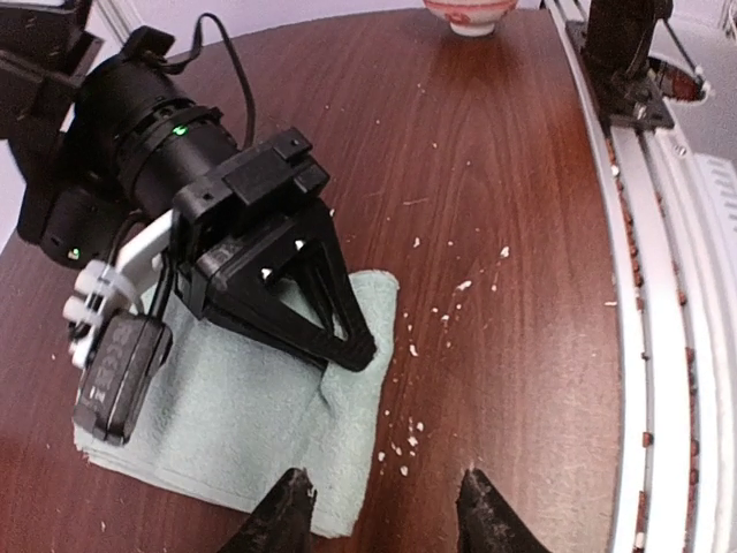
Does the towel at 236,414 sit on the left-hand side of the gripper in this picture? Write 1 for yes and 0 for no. 1
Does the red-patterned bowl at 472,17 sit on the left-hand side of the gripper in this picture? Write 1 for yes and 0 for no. 0
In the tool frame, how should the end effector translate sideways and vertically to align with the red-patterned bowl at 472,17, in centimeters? Right by 9 centimeters, up by 20 centimeters.
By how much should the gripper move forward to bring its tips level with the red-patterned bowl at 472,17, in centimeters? 34 centimeters.
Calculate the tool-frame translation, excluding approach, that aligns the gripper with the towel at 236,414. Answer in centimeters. Left by 8 centimeters, down by 5 centimeters.
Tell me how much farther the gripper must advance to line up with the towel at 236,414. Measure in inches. 3 inches.
